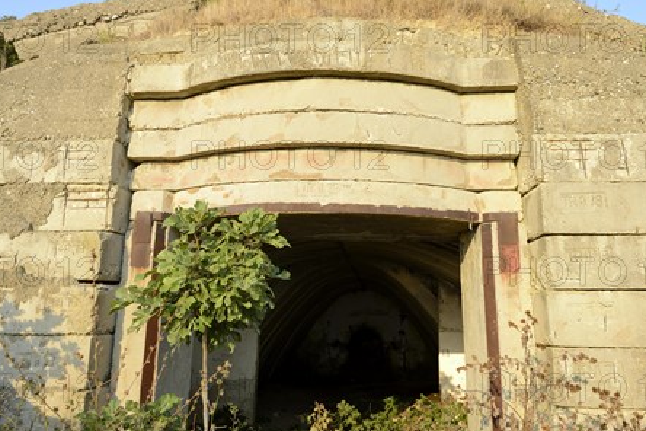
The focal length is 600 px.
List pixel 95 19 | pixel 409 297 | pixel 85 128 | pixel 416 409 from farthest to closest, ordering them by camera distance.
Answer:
pixel 409 297 → pixel 95 19 → pixel 416 409 → pixel 85 128

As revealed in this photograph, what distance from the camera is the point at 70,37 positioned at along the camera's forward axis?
7.85 meters

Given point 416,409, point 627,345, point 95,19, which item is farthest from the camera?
point 95,19

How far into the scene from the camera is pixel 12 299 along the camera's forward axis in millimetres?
4803

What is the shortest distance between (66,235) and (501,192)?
141 inches

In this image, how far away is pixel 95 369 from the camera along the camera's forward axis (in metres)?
4.54

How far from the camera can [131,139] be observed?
17.4ft

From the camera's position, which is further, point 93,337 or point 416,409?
point 416,409

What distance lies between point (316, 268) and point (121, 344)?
201 inches

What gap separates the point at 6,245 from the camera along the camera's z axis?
4935mm

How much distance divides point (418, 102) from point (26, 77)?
3683 millimetres

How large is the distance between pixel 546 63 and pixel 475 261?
1800 millimetres

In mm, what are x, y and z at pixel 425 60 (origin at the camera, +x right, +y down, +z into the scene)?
(863, -1304, 4971)

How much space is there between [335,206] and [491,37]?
6.95ft

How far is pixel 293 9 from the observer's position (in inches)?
214

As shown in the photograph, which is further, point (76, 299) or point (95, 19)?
point (95, 19)

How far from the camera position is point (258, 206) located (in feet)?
15.6

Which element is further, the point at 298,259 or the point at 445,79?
the point at 298,259

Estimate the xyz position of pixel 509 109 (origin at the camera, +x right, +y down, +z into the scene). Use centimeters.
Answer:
(160, -90, 505)

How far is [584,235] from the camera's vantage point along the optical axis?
4.51 metres

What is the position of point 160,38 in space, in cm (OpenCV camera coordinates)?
(-152, -166, 557)

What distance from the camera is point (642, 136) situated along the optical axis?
15.5 ft

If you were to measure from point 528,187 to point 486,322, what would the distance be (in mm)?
1134
